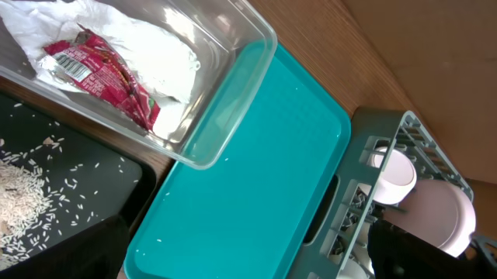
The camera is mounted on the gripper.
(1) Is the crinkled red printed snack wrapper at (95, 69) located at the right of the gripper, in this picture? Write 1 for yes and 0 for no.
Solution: 0
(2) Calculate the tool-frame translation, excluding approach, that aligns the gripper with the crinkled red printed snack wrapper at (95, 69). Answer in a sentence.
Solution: The in-plane displacement from the gripper axis to the crinkled red printed snack wrapper at (95, 69) amounts to 0.154 meters to the left and 0.026 meters up.
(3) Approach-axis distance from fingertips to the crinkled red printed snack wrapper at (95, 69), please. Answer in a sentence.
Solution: Counting only the direction the gripper points, the crinkled red printed snack wrapper at (95, 69) is ahead of the jaw tips by 0.185 meters.
